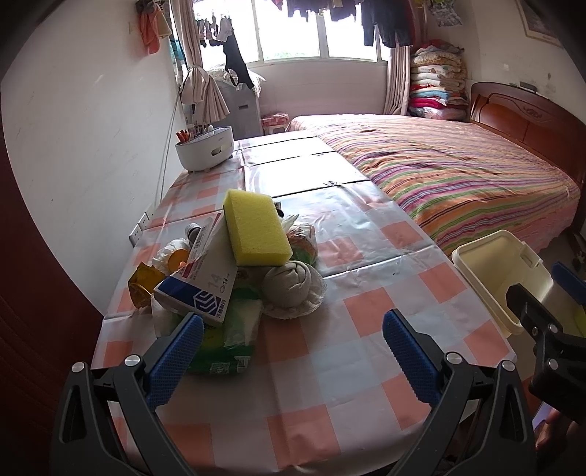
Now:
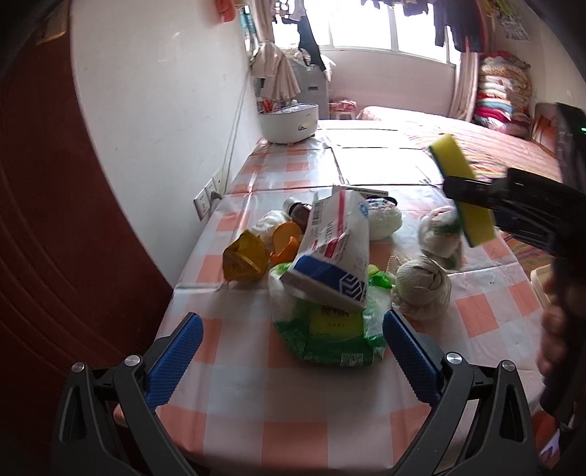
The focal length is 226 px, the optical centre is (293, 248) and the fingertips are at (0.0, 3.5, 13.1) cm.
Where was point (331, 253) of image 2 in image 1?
[187, 273]
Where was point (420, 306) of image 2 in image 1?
[293, 311]
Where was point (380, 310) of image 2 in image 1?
[242, 321]
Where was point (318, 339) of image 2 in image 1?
[195, 352]
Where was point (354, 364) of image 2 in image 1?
[222, 372]
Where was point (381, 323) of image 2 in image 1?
[241, 333]
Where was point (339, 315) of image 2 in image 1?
[208, 329]
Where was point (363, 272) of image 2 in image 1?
[221, 288]
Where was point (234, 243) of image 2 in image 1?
[133, 275]
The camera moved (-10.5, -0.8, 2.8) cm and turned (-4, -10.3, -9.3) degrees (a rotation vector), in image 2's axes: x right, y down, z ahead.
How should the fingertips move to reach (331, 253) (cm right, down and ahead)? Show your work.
Match in image 1: (187, 273)
Lens distortion: too large to triangulate
Estimated depth ≈ 19.7 cm
Right of the camera = (x - centre x) * depth / focal length = (331 - 293) * 19.7 / 226 = 3.3 cm
Down from the camera = (y - centre y) * depth / focal length = (253 - 248) * 19.7 / 226 = 0.4 cm
From the fingertips = (right, down, depth) - fingertips = (3.3, 0.4, 19.7) - (0.0, 3.5, 13.1) = (3.3, -3.1, 6.6) cm
Is that point where the fingertips would close? no
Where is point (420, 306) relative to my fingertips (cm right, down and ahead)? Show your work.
Match in image 1: (293, 311)
Lens distortion: too large to triangulate
Estimated depth ≈ 21.3 cm
Right of the camera ≈ 14.0 cm
Down from the camera ≈ 6.3 cm
From the fingertips = (right, down, depth) - fingertips = (14.0, 6.3, 21.3) - (0.0, 3.5, 13.1) = (14.0, 2.8, 8.2) cm
Is that point where the fingertips would close? no
